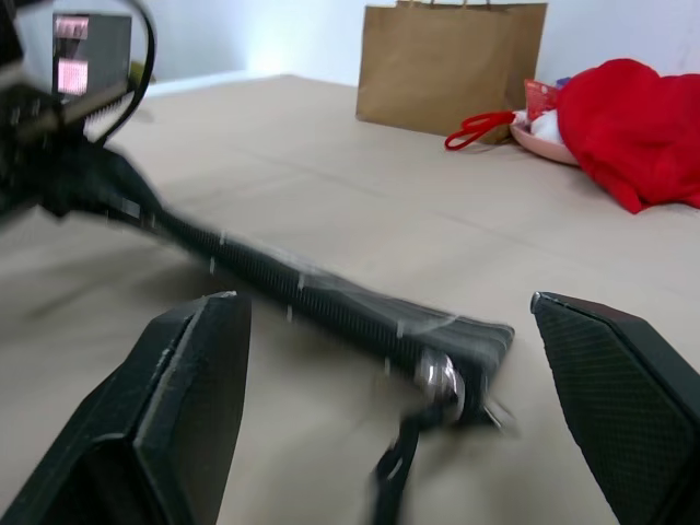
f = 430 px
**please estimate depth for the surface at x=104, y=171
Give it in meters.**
Close to 0.225 meters.

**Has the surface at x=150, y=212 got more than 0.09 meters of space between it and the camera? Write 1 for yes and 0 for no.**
1

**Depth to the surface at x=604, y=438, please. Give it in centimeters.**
Its depth is about 7.3 centimeters.

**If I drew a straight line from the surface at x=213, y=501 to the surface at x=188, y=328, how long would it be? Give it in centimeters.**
About 2.8 centimeters.

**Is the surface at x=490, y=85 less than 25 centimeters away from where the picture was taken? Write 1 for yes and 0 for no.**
0

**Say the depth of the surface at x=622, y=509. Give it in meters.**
Its depth is about 0.068 meters.

